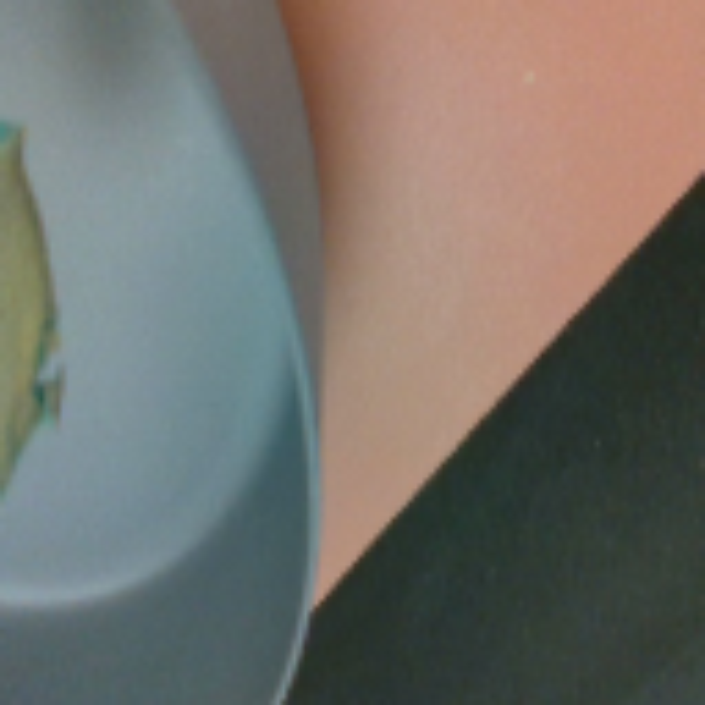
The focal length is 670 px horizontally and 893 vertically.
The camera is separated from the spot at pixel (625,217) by 11.3 centimeters.
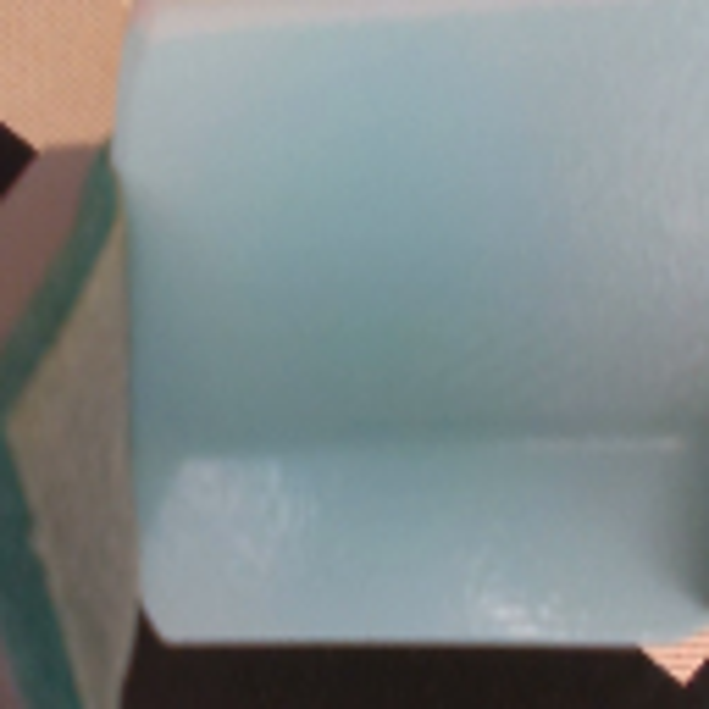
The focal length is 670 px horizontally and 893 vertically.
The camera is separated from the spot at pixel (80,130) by 21.1 centimeters.
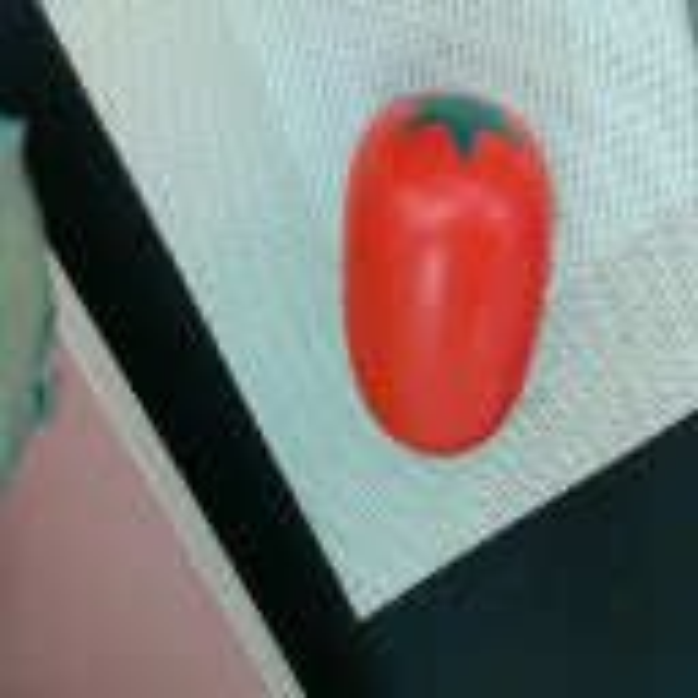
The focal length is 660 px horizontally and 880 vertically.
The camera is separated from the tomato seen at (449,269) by 13.2 centimeters.
